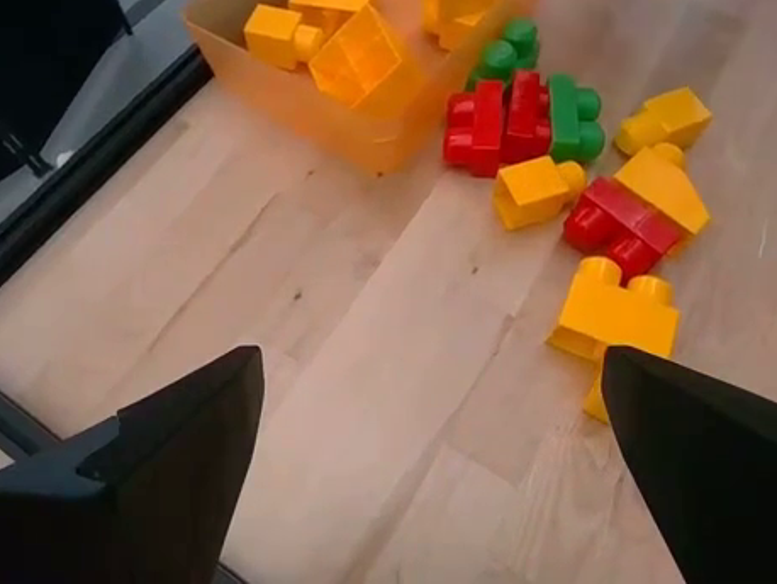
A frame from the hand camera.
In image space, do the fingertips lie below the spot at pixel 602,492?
No.

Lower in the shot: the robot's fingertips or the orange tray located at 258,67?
The robot's fingertips are lower in the shot.

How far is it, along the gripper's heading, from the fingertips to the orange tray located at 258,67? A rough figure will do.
Close to 12 inches.

